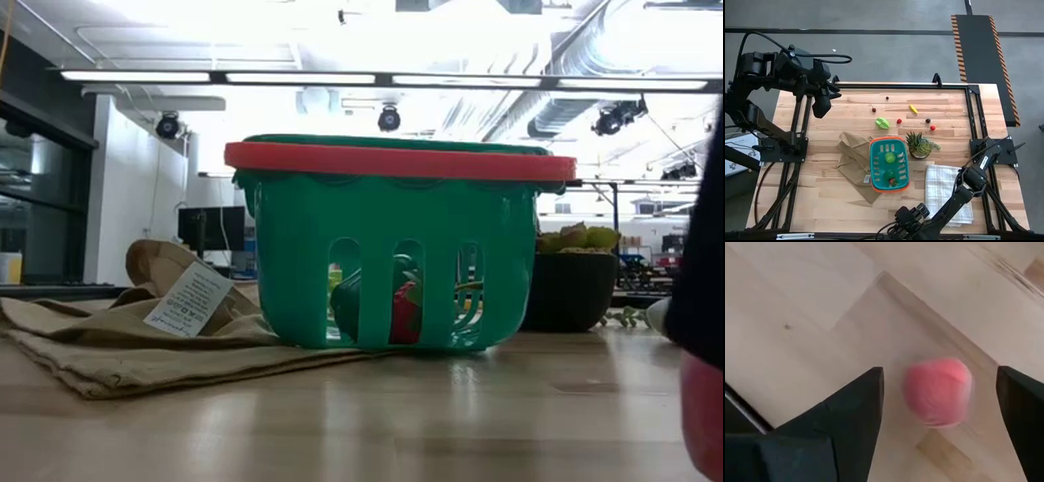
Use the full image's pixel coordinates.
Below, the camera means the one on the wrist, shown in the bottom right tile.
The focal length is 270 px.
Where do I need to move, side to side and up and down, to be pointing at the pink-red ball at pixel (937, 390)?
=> left: 0.003 meters, down: 0.003 meters
